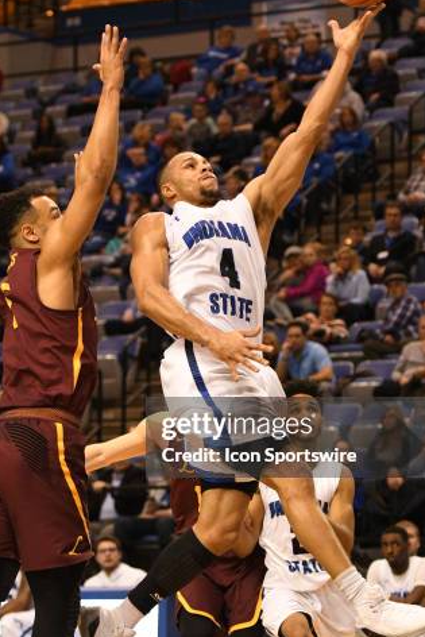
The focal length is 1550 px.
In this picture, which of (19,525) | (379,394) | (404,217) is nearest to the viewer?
(19,525)

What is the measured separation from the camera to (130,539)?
12.1 m

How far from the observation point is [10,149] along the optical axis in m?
21.1

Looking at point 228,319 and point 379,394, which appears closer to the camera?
point 228,319

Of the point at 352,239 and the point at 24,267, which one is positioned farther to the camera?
the point at 352,239

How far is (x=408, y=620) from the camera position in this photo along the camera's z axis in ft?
21.2

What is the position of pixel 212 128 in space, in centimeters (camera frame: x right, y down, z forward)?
(0, -226, 1840)

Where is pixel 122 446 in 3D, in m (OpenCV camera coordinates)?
(-0.42, 0.59, 7.16)

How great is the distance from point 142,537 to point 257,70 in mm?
8899

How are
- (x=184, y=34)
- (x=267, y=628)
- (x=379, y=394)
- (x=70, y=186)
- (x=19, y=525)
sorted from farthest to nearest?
(x=184, y=34) > (x=70, y=186) > (x=379, y=394) > (x=267, y=628) > (x=19, y=525)

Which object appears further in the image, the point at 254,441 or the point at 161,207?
the point at 161,207

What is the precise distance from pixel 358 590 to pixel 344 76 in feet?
7.45

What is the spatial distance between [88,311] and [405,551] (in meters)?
5.05

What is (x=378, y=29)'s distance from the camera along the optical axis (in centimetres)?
2054

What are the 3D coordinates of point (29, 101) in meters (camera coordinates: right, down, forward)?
(-2.66, -3.14, 22.39)

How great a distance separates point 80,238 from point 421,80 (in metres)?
12.9

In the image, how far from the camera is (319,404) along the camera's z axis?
1098 cm

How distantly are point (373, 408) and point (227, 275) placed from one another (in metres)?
5.53

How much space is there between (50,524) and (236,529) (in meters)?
1.02

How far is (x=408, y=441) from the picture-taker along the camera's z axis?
37.8 ft

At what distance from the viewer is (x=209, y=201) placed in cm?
702

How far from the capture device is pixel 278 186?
7.06 m

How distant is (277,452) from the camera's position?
649cm
